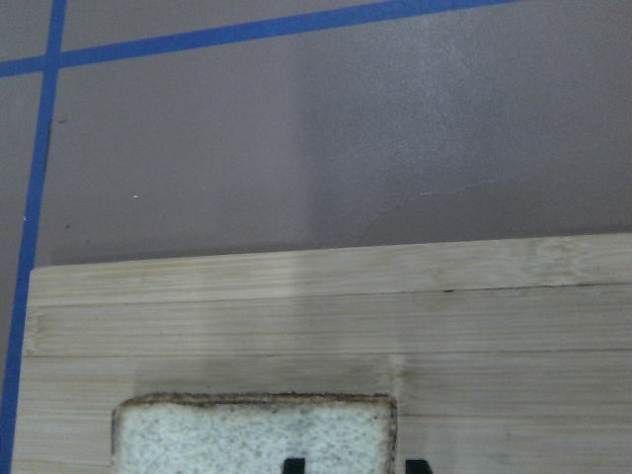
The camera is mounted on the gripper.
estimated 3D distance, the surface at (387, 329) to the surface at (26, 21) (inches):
11.2
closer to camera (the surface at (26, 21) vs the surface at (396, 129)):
surface at (396, 129)
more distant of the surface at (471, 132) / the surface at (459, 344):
surface at (471, 132)
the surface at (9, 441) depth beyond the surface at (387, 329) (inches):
1.7
